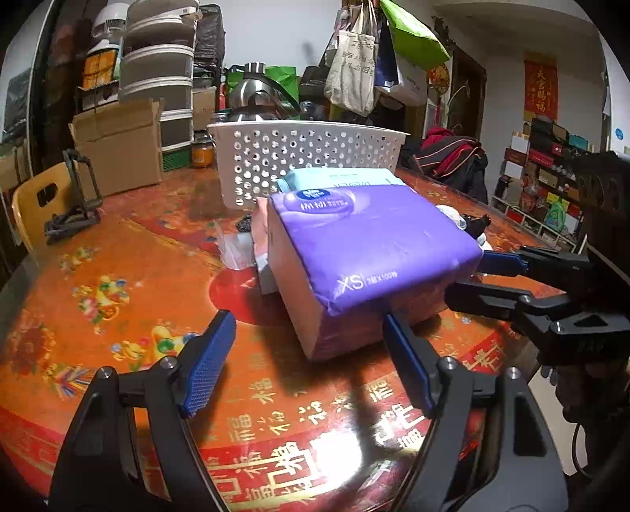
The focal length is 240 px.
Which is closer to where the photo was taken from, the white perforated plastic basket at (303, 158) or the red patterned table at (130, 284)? the red patterned table
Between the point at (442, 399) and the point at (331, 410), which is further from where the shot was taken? the point at (331, 410)
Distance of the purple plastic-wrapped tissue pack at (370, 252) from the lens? 11.3 centimetres
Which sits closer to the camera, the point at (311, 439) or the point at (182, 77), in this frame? the point at (311, 439)
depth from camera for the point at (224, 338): 9.7 centimetres
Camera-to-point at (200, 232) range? 27.5 centimetres
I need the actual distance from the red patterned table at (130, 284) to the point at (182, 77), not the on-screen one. 61.5 centimetres
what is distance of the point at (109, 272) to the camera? 19.1 centimetres
